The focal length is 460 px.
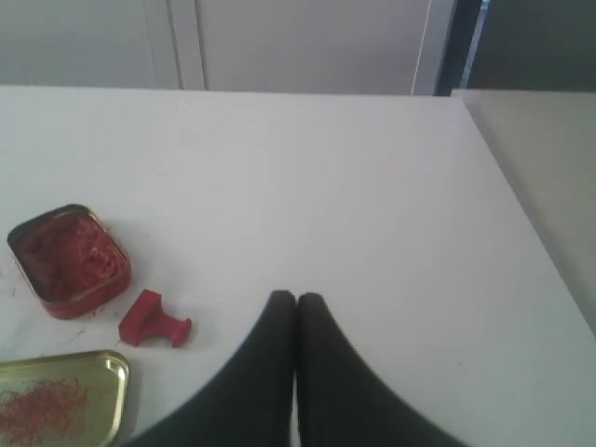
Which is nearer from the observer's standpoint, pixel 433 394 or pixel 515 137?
pixel 433 394

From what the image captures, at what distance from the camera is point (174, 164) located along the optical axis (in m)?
0.597

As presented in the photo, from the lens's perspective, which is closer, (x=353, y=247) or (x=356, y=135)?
(x=353, y=247)

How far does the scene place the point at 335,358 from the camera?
0.272 feet

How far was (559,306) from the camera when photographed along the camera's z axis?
1.420ft

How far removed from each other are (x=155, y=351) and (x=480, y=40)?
0.831m

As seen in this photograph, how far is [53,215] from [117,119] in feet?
0.777

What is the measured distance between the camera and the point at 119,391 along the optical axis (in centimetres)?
36.5

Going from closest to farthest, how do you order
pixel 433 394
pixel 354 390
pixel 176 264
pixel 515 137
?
pixel 354 390 → pixel 433 394 → pixel 176 264 → pixel 515 137

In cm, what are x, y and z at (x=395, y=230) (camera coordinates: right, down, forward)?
(10.9, 3.0, 50.8)

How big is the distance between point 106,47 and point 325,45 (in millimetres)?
490

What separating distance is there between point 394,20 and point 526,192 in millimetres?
541

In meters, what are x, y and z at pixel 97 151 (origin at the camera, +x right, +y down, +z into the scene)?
(-0.266, -0.070, 0.617)

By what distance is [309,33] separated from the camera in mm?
990

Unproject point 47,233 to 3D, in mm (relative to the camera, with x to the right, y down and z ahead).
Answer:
(-256, 31, 476)

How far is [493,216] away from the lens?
0.526 m

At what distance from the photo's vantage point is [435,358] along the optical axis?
39.0 centimetres

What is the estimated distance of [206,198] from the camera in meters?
0.547

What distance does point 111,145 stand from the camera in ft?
2.063

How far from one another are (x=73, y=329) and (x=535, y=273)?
17.42 inches

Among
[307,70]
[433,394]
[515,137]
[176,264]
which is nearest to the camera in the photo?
[433,394]

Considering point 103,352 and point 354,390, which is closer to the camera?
point 354,390

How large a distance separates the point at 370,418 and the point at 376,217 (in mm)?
464
